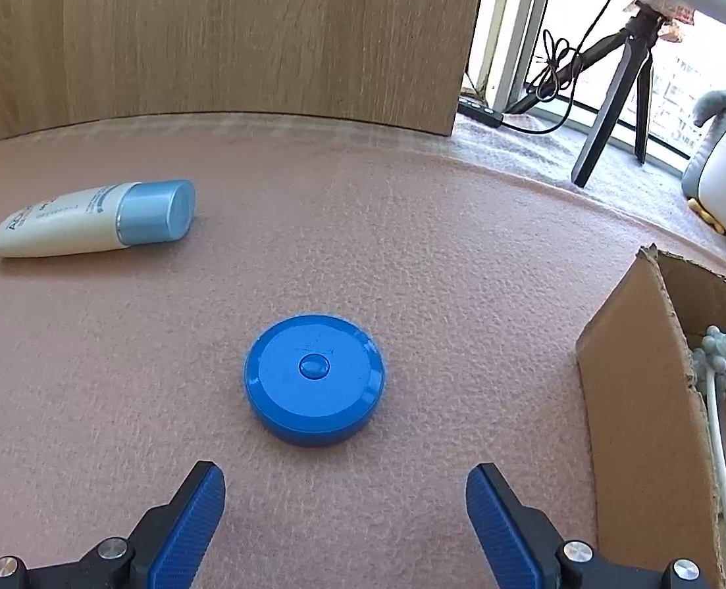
Between pixel column 244, row 530 and the tripod located at column 615, row 96, what's the distance, in cm? Leave out the unit. Answer: 38.2
Is it the tripod located at column 615, row 96 or pixel column 244, row 530 that's closer to the camera? Answer: pixel column 244, row 530
So how much further back is pixel column 685, row 393 than pixel column 559, row 582, then, in cm? Leave out the unit. Answer: 2.9
What is the true 3D distance from pixel column 144, row 336 to pixel column 559, row 582, in cm? Leave out the unit. Answer: 16.6
